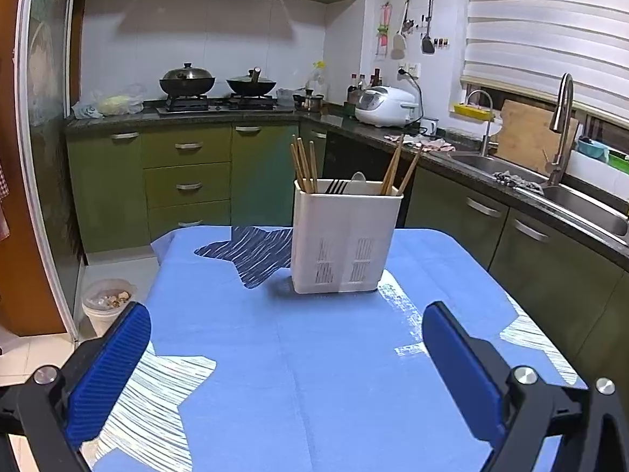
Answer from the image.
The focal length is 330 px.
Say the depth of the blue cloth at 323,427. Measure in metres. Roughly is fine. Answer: About 0.27 m
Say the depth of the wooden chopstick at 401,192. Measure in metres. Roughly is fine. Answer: About 0.44 m
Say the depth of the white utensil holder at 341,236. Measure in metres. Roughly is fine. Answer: About 0.44 m
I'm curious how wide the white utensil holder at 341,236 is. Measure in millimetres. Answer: About 141 mm
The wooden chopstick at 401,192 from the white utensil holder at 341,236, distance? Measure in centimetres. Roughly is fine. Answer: About 10 cm
